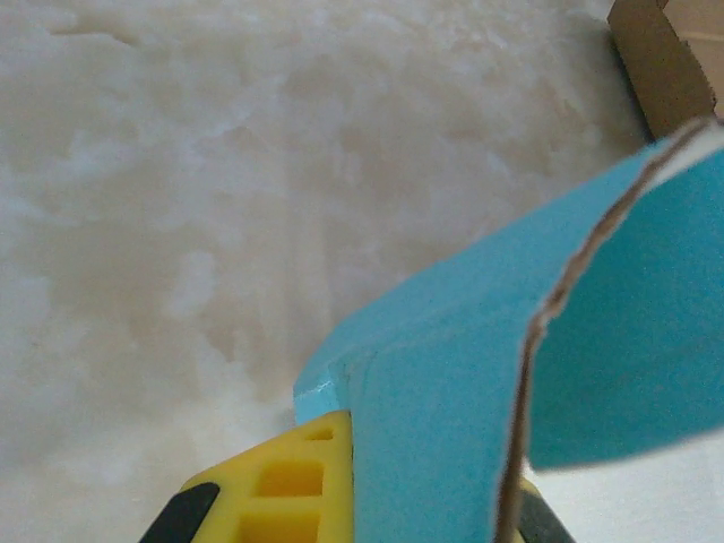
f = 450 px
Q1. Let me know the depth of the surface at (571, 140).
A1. It's about 252 millimetres away.

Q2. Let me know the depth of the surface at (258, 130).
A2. It's about 181 millimetres away.

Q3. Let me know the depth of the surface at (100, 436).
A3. It's about 135 millimetres away.

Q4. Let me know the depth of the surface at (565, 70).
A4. It's about 267 millimetres away.

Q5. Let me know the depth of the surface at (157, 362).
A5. It's about 146 millimetres away.

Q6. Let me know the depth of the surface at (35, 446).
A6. It's about 129 millimetres away.

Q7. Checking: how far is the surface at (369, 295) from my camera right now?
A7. Around 180 millimetres.

